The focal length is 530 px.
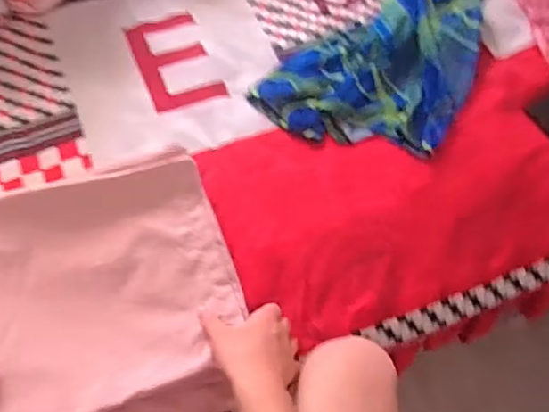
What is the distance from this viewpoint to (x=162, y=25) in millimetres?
794

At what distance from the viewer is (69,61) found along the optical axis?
0.729 meters

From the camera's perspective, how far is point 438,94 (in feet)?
2.555

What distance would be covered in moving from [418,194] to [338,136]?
0.129m

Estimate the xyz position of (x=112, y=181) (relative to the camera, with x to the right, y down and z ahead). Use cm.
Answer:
(-19.7, -2.9, 62.3)

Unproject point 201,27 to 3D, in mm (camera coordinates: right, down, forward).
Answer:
(-112, -256, 804)

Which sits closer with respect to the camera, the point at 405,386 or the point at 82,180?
the point at 82,180

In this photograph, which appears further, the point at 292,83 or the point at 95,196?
the point at 292,83

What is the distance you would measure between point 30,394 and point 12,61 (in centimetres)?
46.2

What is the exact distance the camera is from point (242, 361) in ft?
1.628

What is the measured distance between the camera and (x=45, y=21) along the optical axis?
0.756 m

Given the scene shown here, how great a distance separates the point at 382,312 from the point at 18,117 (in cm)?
53.4

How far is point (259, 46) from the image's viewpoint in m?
0.801

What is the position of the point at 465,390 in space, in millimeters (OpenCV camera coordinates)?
(361, 362, 1068)

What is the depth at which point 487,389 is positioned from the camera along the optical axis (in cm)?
106.9

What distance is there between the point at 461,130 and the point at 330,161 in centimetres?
18.1

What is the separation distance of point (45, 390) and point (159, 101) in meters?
0.410

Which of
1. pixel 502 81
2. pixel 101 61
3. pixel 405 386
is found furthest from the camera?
pixel 405 386

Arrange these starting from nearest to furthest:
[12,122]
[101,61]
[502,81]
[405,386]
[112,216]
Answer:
[112,216] < [12,122] < [101,61] < [502,81] < [405,386]

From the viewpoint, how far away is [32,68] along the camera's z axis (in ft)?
2.341

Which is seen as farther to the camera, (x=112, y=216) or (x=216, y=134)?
(x=216, y=134)

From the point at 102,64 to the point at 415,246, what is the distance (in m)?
0.483

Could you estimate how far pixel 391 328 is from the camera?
2.244ft
